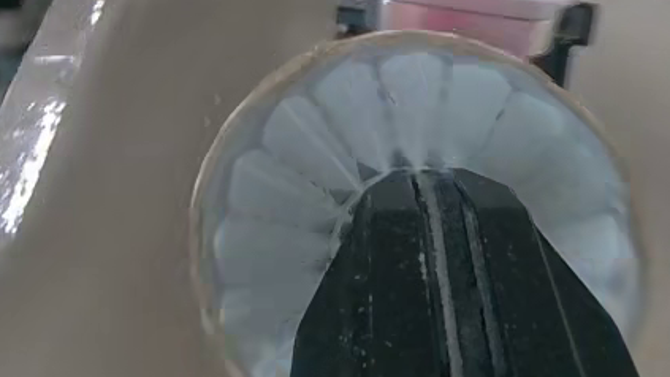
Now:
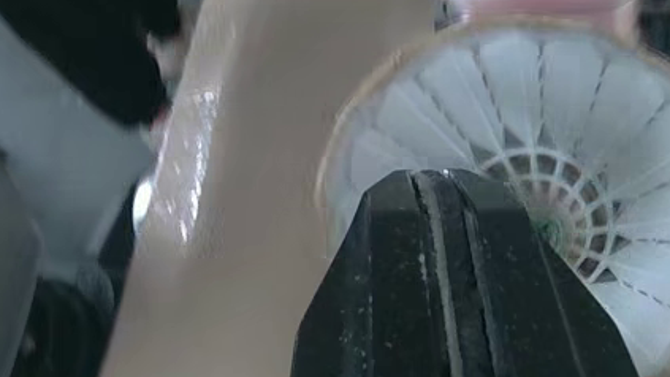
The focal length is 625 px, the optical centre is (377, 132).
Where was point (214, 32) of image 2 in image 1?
out of view
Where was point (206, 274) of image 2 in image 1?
[36, 259]
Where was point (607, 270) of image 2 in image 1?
hidden
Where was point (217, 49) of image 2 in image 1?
[84, 14]
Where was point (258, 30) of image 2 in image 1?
[135, 2]
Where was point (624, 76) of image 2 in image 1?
moved
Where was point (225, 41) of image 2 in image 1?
[95, 7]
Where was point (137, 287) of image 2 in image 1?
out of view
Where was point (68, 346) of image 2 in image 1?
out of view
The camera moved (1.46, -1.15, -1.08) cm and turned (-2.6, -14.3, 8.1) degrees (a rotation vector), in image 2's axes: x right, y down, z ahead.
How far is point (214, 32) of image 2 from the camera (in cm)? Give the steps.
Match in image 1: out of view, so can't triangulate
Depth by eye ≈ 34.1 cm
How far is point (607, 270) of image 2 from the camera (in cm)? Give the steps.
Match in image 1: hidden, so can't triangulate
Depth by eye ≈ 11.3 cm
